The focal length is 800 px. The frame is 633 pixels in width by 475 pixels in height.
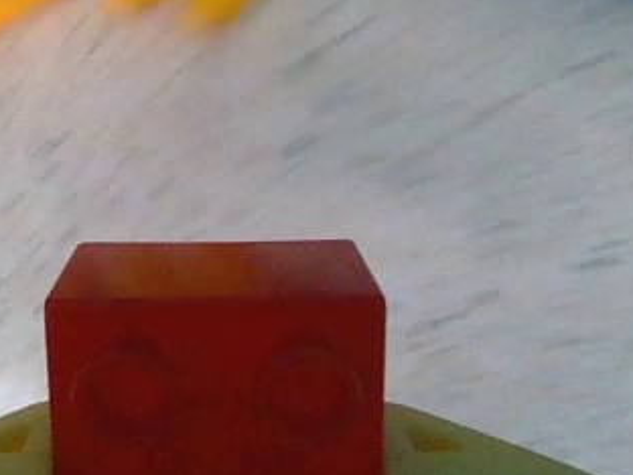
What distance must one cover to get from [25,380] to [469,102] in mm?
117

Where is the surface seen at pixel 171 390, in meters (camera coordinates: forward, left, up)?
(0.068, 0.012, -0.013)

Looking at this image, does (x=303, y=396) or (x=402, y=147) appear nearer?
(x=303, y=396)

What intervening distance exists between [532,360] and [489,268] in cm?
2.5

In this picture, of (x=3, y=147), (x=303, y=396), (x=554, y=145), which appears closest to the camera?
(x=303, y=396)

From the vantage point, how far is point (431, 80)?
0.578ft

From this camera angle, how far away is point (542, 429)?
0.661ft

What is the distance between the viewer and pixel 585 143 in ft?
0.610

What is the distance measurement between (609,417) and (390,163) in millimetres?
82

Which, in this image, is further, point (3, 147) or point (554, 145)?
point (554, 145)

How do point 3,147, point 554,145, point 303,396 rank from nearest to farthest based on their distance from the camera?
point 303,396 → point 3,147 → point 554,145

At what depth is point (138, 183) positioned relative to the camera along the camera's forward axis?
0.559 ft

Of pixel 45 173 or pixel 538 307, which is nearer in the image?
pixel 45 173

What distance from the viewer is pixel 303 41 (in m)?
0.169

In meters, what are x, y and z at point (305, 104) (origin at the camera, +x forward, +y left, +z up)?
(0.173, 0.003, 0.029)

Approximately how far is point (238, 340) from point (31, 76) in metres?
0.116

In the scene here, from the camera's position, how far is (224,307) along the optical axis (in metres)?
0.067

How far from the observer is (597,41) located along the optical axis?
180 millimetres

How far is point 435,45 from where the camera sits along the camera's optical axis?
6.87 inches

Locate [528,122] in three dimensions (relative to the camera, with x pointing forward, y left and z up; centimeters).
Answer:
(18.2, -4.7, 2.6)

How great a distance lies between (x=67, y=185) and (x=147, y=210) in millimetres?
18

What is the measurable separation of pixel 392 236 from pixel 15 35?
0.308 ft

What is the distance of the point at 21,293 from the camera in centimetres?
17.2
